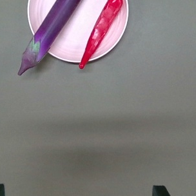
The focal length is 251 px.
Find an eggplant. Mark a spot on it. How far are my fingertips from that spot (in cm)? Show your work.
Where the fingertips would meet: pixel (79, 190), depth ≈ 16.4 cm
Eggplant: pixel (62, 12), depth ≈ 46.7 cm
Ahead = object depth - fingertip depth = 46.7 - 16.4 = 30.3 cm
Right of the fingertips ≈ -5.2 cm
Down from the fingertips ≈ -21.8 cm
Straight-line distance = √(ahead² + right² + down²) = √(30.3² + (-5.2)² + (-21.8)²) = 37.7 cm
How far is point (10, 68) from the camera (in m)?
0.527
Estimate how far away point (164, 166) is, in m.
0.538
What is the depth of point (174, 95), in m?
0.522
